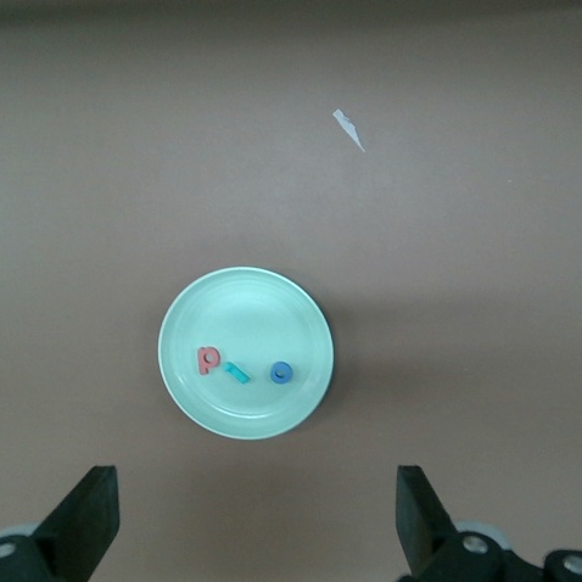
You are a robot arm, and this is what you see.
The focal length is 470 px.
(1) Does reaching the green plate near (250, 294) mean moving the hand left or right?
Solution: Left.
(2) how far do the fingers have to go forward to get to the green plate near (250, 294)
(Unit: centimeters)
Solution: About 37.9 cm.
